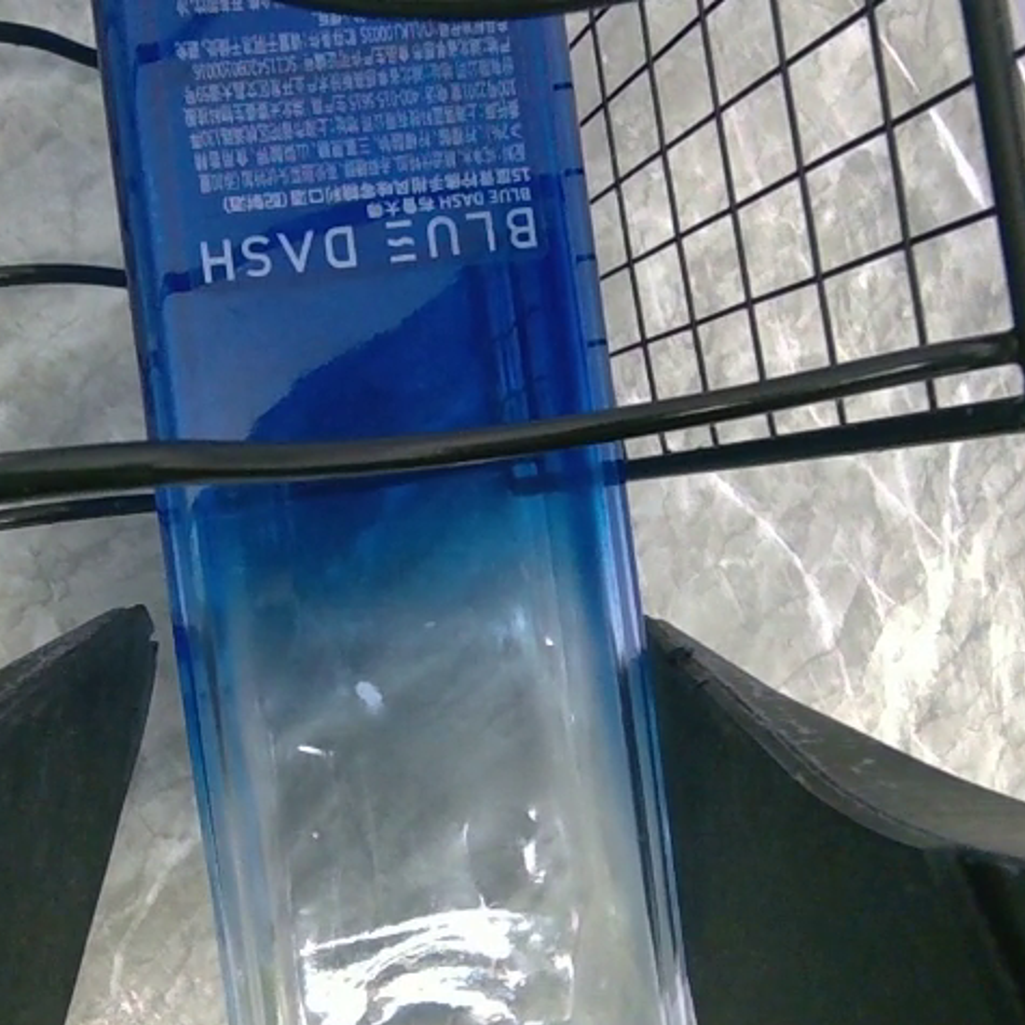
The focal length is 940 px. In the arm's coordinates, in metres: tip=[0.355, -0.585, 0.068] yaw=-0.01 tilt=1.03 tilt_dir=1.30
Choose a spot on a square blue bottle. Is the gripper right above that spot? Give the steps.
Square blue bottle: at (352, 167)
Spot straight below the gripper: (391, 632)
Gap right in the picture ≈ -0.019 m
Gap up in the picture ≈ 0.058 m
Picture right, in the arm's axes = (cos(yaw), sin(yaw)) = (cos(-0.01), sin(-0.01)) = (1.000, -0.010)
Picture up, in the arm's axes = (-sin(yaw), cos(yaw)) = (0.010, 1.000)
Move = gap right * picture right + gap up * picture up = -0.019 * (1.000, -0.010) + 0.058 * (0.010, 1.000) = (-0.018, 0.058) m
New position = tip + move = (0.355, -0.585) + (-0.018, 0.058) = (0.337, -0.527) m
Length of the move = sqrt((-0.018)^2 + 0.058^2) = 0.061 m
Lined up (within 0.02 m)? 0.061 >= 0.02, so no
